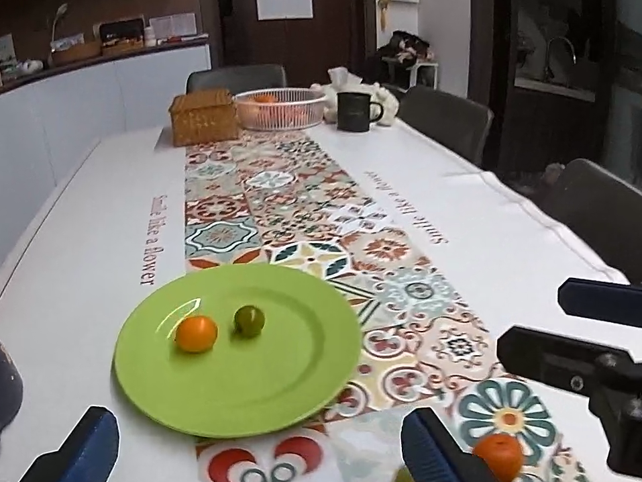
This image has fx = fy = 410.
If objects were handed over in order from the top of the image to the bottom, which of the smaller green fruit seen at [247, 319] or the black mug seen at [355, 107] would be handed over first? the black mug
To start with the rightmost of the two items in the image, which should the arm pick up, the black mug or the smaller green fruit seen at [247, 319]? the black mug
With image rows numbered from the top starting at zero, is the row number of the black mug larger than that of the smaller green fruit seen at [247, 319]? no
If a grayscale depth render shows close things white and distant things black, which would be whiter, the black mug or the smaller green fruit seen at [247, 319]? the smaller green fruit
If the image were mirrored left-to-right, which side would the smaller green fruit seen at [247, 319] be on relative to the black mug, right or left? right
